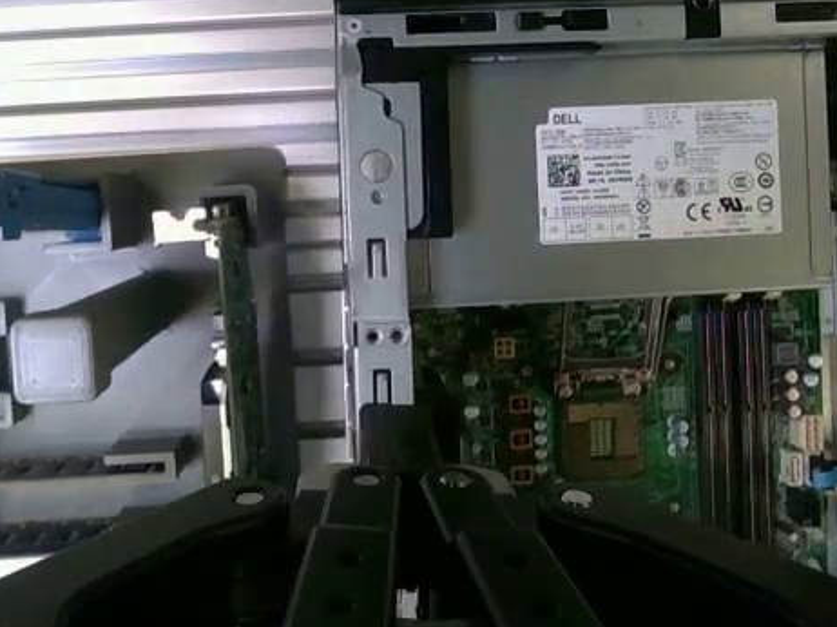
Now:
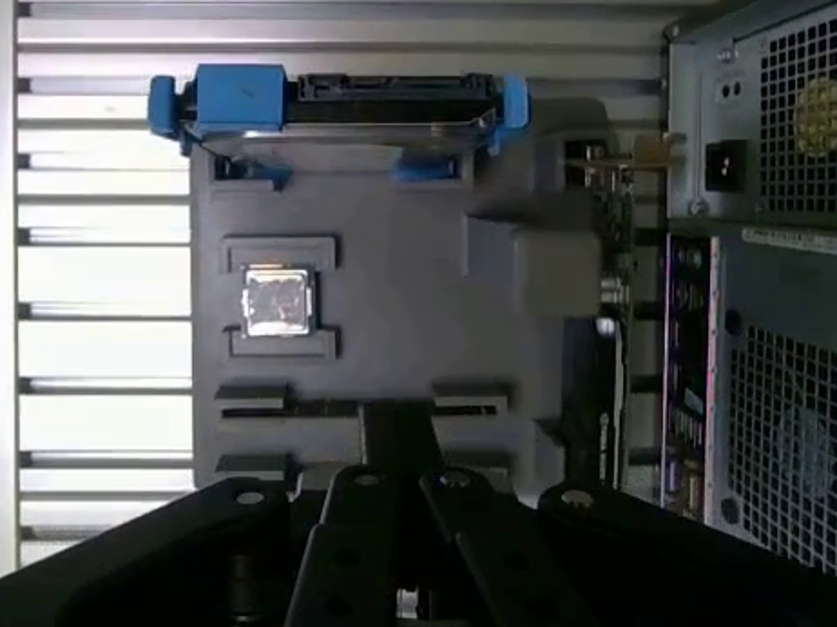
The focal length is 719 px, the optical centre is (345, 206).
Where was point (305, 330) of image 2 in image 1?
out of view
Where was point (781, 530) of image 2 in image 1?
hidden
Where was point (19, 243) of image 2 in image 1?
out of view
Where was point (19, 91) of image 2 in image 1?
out of view
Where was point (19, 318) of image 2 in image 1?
out of view
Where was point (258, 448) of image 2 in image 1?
out of view
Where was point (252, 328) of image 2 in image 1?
out of view
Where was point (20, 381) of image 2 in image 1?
out of view
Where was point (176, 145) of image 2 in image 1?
out of view
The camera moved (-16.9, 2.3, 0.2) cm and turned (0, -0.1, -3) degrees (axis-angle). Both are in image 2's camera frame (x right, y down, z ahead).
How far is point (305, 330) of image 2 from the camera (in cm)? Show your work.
In image 1: out of view, so can't triangulate
Depth ≈ 35.7 cm
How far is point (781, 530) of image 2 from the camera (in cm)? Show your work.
In image 1: hidden, so can't triangulate
Depth ≈ 27.1 cm
